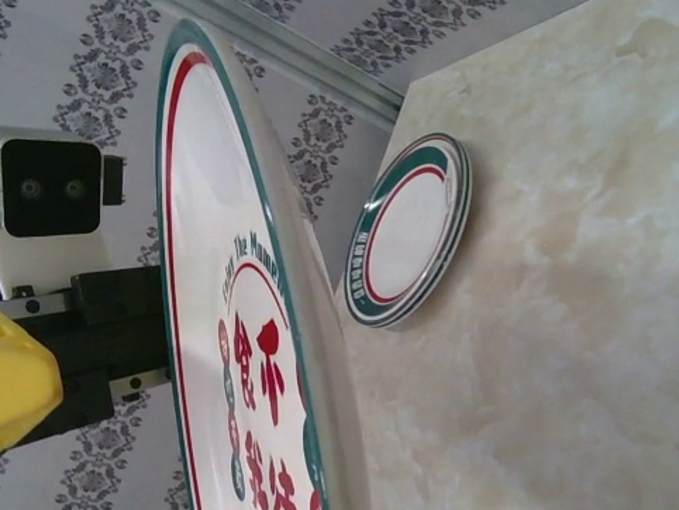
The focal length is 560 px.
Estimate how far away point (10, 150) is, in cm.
21.7
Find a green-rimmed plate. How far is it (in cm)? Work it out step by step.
Location: (410, 231)
Opposite edges: (368, 325), (449, 136)
Span in pixels = √((449 - 368)² + (325 - 136)²) = 206 px
Actual span ≈ 19.2 cm
Depth = focal length · actual span / span in pixels = 560 · 19.2 / 206 = 52.2 cm
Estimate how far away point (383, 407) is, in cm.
53.0
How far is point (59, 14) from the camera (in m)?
0.604
